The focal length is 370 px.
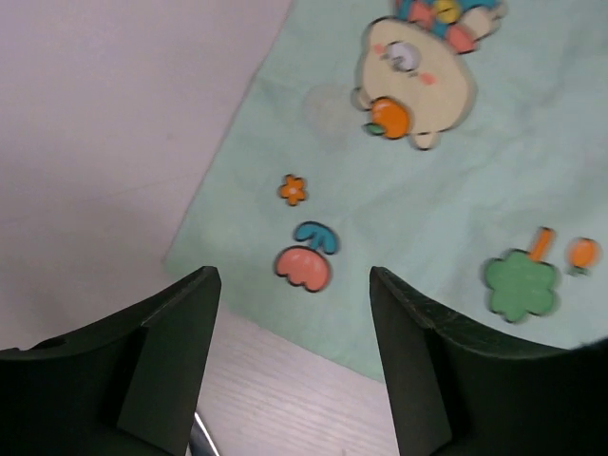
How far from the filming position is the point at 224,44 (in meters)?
0.199

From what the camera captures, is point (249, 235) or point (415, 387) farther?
point (249, 235)

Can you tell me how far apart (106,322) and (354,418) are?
178mm

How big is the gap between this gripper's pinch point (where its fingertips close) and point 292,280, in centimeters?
6.3

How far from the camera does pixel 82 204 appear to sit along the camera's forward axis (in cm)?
19.5

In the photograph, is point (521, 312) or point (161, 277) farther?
point (521, 312)

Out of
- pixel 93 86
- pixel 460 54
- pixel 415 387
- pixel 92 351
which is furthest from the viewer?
pixel 460 54

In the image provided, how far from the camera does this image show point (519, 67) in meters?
0.220

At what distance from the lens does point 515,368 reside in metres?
0.046

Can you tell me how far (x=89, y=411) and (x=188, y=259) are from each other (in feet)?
0.472

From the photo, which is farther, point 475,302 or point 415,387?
point 475,302

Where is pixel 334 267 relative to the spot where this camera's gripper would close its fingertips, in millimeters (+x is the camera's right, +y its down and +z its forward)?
(22, 3, 65)

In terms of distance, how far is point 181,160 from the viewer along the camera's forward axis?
20.0cm

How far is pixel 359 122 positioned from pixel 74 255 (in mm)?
171

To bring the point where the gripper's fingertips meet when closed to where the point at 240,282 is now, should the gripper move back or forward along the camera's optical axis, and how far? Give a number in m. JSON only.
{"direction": "forward", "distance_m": 0.059}

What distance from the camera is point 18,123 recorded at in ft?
0.620

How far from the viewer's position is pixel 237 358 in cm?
21.1

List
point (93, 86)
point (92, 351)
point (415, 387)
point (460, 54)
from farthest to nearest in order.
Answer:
point (460, 54) → point (93, 86) → point (415, 387) → point (92, 351)

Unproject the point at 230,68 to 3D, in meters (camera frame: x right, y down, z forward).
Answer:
(-0.041, -0.089, 0.200)

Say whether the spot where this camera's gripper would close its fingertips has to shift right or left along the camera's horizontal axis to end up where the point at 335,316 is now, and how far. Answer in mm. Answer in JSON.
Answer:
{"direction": "right", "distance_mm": 23}

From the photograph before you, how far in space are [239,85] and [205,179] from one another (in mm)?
54

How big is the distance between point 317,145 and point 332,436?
0.171 m

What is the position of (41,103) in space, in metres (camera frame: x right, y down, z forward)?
(-0.137, -0.067, 0.190)

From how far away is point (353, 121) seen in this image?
21.0 centimetres

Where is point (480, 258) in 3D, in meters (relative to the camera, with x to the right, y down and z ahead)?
(0.105, 0.015, 0.224)

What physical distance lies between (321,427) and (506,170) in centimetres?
19.0

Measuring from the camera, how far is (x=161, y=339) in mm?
93
